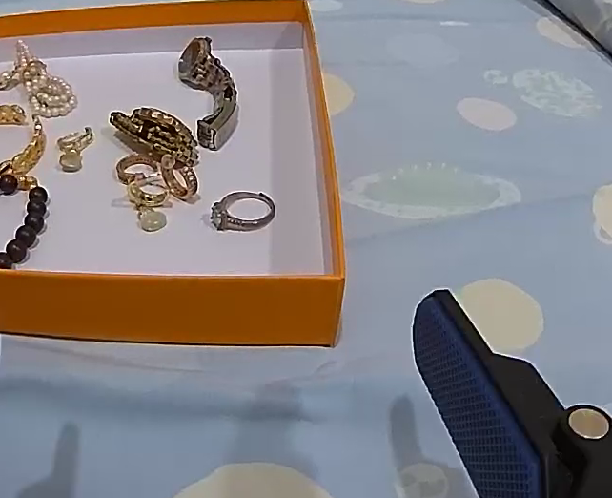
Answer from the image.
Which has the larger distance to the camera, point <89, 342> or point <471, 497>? point <89, 342>
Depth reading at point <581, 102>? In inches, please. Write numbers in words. eleven inches
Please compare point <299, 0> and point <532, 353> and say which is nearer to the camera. point <532, 353>
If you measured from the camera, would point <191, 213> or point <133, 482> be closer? point <133, 482>
